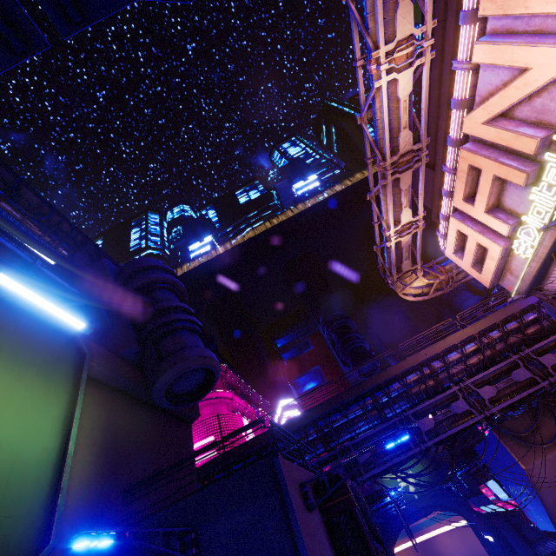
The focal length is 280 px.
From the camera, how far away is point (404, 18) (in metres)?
11.0

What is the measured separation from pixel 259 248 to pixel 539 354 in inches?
2517

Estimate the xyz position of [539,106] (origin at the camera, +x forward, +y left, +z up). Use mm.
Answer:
(9820, -9222, 6061)

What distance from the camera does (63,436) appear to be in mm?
6855

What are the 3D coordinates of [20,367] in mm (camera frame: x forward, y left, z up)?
(6699, 6207, -2146)

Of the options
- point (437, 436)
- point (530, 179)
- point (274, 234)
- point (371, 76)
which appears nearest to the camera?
point (530, 179)

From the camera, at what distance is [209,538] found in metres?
6.45

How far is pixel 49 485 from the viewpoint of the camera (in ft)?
19.8

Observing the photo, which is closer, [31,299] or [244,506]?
[244,506]

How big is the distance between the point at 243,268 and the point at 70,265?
2678 inches

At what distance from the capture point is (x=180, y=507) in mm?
7047

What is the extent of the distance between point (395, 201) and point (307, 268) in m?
59.5

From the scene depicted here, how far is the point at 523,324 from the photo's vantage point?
20844 mm

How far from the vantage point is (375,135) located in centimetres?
1456

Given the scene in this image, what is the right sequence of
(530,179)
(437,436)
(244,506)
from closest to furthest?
(244,506)
(530,179)
(437,436)

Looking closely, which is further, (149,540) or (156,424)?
(156,424)

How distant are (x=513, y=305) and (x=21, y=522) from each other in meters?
28.1

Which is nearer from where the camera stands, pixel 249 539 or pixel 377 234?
pixel 249 539

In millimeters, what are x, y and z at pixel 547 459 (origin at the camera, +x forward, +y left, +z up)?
(19375, -18800, -12624)

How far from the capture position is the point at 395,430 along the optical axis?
20.9 m

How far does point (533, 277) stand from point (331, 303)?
62.6m

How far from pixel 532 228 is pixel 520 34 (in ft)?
24.3

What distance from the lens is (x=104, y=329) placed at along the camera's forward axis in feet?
38.0
